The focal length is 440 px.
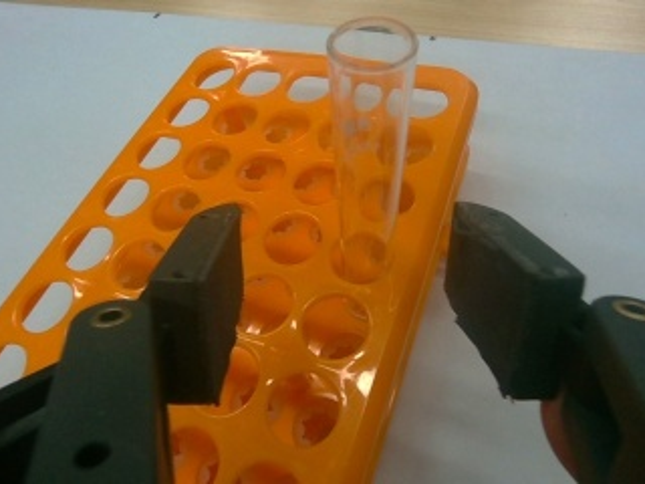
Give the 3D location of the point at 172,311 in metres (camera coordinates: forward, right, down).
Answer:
(0.073, -0.025, 0.012)

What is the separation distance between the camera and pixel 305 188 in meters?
0.15

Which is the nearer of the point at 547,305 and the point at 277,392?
the point at 547,305

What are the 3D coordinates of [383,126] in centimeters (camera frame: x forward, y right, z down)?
(8.1, 1.1, -2.1)

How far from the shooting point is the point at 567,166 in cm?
19.5

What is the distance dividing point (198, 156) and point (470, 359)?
125 millimetres

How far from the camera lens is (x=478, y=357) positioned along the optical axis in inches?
6.19

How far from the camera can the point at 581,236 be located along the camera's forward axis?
17.6 cm

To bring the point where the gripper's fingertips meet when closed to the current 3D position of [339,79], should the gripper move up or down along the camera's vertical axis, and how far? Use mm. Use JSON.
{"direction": "up", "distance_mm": 34}

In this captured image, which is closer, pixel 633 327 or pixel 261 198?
pixel 633 327

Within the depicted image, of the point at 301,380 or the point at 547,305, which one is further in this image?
the point at 301,380

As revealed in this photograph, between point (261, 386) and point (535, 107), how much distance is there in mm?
188

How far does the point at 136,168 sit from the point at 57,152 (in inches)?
4.95

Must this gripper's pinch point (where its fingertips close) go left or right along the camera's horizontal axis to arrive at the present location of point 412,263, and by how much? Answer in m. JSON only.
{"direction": "right", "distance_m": 0.019}

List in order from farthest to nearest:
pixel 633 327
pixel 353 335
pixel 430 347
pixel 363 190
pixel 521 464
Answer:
1. pixel 430 347
2. pixel 521 464
3. pixel 353 335
4. pixel 363 190
5. pixel 633 327

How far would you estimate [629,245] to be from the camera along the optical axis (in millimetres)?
171

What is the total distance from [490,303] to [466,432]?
8.0 centimetres

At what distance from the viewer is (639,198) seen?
0.18 metres

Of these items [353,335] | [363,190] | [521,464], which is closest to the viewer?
[363,190]

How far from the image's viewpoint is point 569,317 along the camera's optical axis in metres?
0.07

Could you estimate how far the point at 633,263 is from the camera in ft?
0.55

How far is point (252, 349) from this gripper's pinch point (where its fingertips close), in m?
0.04

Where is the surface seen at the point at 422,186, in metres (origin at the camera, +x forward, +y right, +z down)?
(0.138, 0.031, -0.017)

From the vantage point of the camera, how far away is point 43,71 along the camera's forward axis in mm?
302

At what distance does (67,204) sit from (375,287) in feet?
0.61

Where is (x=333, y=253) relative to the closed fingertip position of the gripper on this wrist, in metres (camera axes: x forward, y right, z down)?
(0.019, -0.003, -0.003)

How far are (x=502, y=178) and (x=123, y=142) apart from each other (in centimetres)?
20.4
